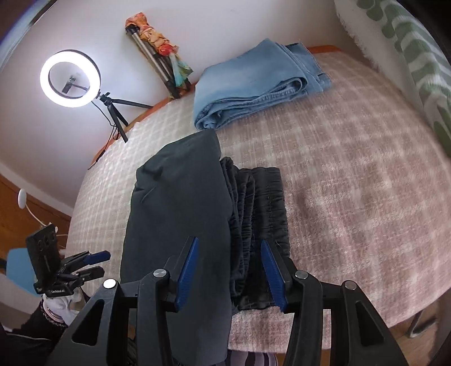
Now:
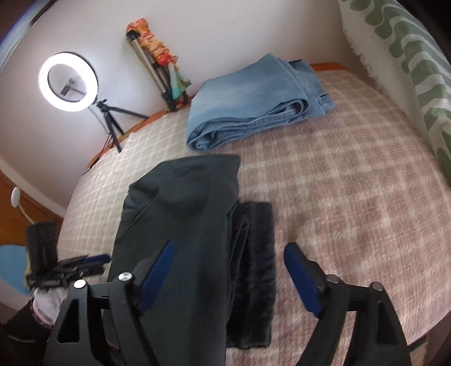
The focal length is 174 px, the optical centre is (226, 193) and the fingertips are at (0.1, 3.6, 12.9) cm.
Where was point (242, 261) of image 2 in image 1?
[255, 220]
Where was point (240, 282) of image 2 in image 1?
[254, 240]
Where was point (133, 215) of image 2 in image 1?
[141, 196]
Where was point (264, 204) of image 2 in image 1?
[273, 168]
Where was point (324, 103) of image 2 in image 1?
[322, 81]
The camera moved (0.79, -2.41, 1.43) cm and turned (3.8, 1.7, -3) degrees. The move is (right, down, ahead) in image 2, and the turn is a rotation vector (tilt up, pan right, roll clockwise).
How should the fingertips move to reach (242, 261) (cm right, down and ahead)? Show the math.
Match in image 1: (255, 220)
Lens distortion: too large to triangulate
Depth by eye ≈ 15.4 cm
Right of the camera ≈ 1.5 cm
Down from the camera ≈ 6.4 cm
From the fingertips = (right, down, depth) - fingertips = (1.5, 6.4, 15.4) - (0.1, 3.6, 12.9) = (1.4, 2.8, 2.5) cm
Would the fingertips close on that exact spot? no
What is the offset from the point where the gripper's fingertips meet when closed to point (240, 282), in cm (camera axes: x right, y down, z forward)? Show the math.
Match in image 1: (254, 240)
Lens distortion: too large to triangulate
Depth by eye ≈ 14.4 cm
Right of the camera ≈ 1.2 cm
Down from the camera ≈ 8.2 cm
From the fingertips = (right, down, depth) - fingertips = (1.2, 8.2, 14.4) - (0.1, 3.6, 12.9) = (1.1, 4.6, 1.5) cm
Would the fingertips close on that exact spot? no
